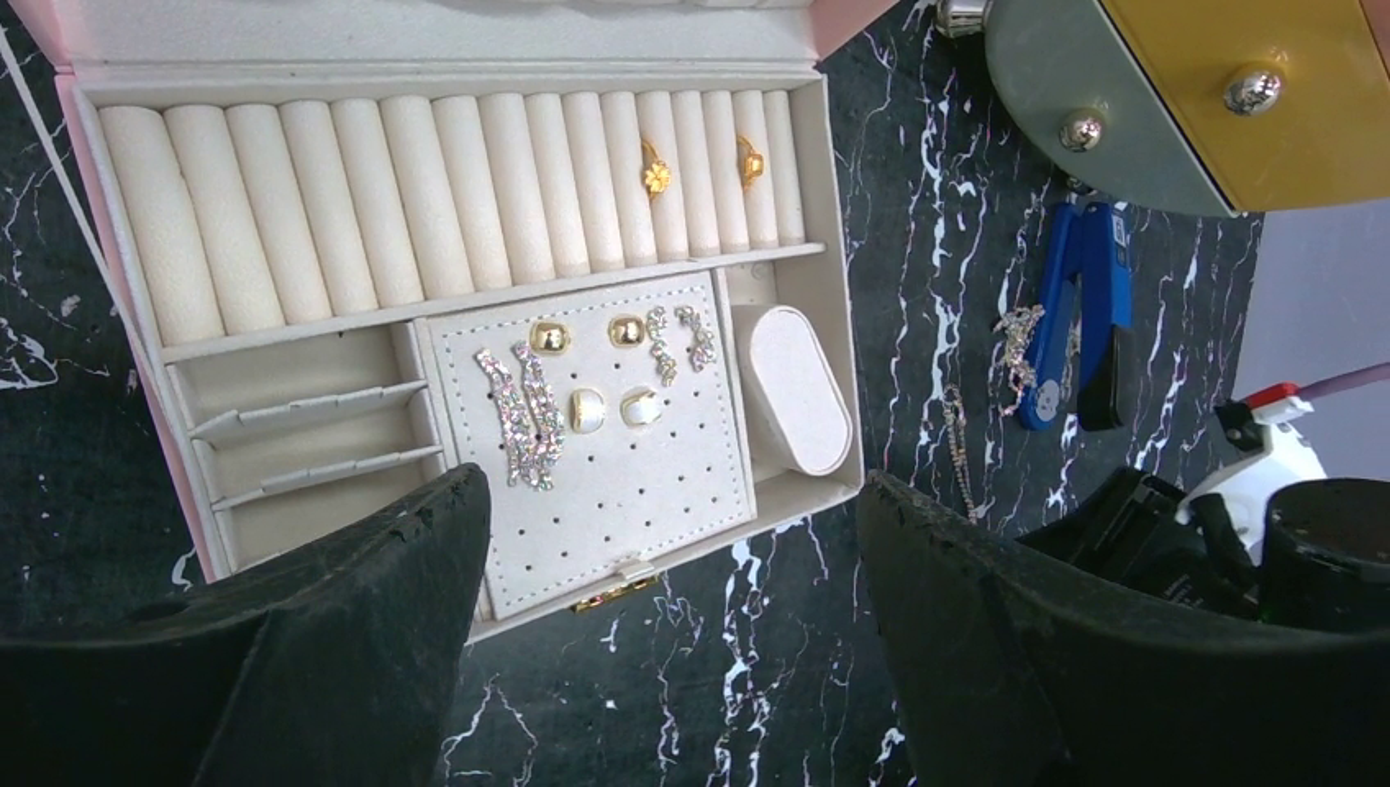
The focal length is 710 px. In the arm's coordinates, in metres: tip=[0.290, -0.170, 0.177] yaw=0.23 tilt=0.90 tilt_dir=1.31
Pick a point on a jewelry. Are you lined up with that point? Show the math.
Jewelry: pixel (702, 351)
Where the gripper would land if it went straight down: (530, 428)
Offset right in the image: about 0.065 m
Offset up in the image: about 0.023 m
Image right, in the arm's axes = (cos(yaw), sin(yaw)) = (cos(0.23), sin(0.23)) = (0.974, 0.228)
Image up, in the arm's axes = (-sin(yaw), cos(yaw)) = (-0.228, 0.974)
Move = offset right * image right + offset up * image up = 0.065 * (0.974, 0.228) + 0.023 * (-0.228, 0.974) = (0.058, 0.037) m
Goal = tip + move = (0.290, -0.170) + (0.058, 0.037) = (0.348, -0.133) m
Distance to move = sqrt(0.058^2 + 0.037^2) = 0.069 m
Lined up (within 0.02 m)? 0.069 >= 0.02, so no
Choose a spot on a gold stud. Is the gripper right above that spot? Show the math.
Gold stud: pixel (548, 332)
Where the gripper would land if it went straight down: (530, 428)
Offset right in the image: about 0.007 m
Offset up in the image: about 0.030 m
Image right, in the arm's axes = (cos(yaw), sin(yaw)) = (cos(0.23), sin(0.23)) = (0.974, 0.228)
Image up, in the arm's axes = (-sin(yaw), cos(yaw)) = (-0.228, 0.974)
Move = offset right * image right + offset up * image up = 0.007 * (0.974, 0.228) + 0.030 * (-0.228, 0.974) = (0.000, 0.031) m
Goal = tip + move = (0.290, -0.170) + (0.000, 0.031) = (0.290, -0.139) m
Distance to move = sqrt(0.000^2 + 0.031^2) = 0.031 m
Lined up (within 0.02 m)? 0.031 >= 0.02, so no
